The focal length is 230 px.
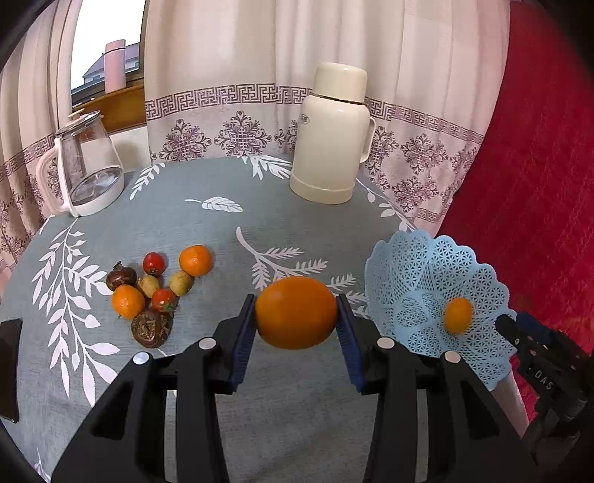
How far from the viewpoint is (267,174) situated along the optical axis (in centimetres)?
46.2

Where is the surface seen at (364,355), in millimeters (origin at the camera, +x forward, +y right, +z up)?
(71, 25, -39)

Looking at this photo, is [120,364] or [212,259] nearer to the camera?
[120,364]

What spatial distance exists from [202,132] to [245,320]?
558mm

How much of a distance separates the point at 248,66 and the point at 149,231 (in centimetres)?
42.4

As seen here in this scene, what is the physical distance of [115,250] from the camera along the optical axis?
0.851ft

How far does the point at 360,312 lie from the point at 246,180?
1.071ft

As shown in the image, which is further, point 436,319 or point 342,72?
point 342,72

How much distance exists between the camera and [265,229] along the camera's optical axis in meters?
0.323

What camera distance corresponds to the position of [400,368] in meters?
0.060

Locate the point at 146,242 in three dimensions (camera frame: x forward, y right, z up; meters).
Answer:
(0.280, -0.213, 0.001)

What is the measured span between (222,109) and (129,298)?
1.589 feet

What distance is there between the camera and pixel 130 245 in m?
0.271

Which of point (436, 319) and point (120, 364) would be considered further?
point (436, 319)

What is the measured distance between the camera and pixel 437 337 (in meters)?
0.209

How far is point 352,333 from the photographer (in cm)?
8.4

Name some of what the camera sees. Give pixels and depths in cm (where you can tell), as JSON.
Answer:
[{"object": "cream thermos", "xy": [332, 135], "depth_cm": 32.8}, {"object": "leaf-patterned tablecloth", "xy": [208, 230], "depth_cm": 30.9}, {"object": "glass kettle", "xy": [87, 165]}]

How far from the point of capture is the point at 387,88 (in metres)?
0.462
